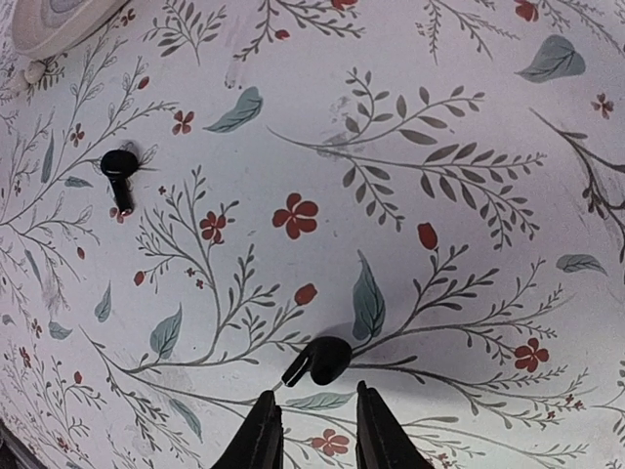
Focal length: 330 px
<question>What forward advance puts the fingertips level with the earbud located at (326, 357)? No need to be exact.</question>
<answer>~2 cm</answer>
